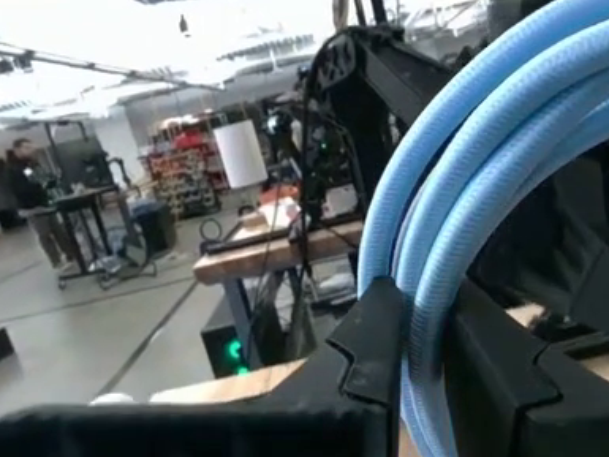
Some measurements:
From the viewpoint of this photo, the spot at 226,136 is 2.4 m away.
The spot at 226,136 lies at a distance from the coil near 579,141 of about 2.4 m.
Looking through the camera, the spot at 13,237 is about 6.7 m away.
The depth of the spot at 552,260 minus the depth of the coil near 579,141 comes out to 0.1 m.
